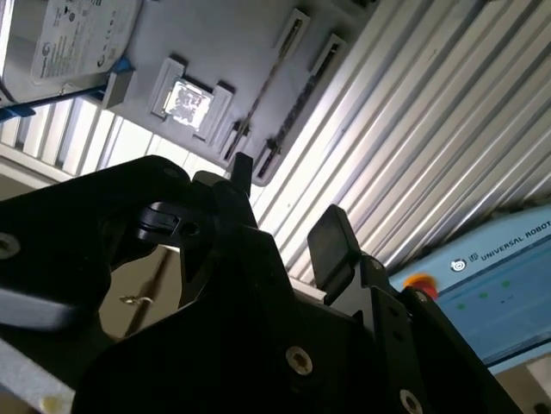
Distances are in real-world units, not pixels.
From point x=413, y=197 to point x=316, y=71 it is 0.178 meters.
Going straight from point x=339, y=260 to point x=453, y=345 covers 0.045 meters.
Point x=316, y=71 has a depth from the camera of 0.291 meters.
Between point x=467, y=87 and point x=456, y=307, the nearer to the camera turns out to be point x=467, y=87.
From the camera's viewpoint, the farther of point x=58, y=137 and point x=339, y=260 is point x=58, y=137.
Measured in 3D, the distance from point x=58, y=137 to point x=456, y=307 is 0.483 meters.
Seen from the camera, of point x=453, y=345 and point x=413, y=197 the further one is point x=413, y=197.
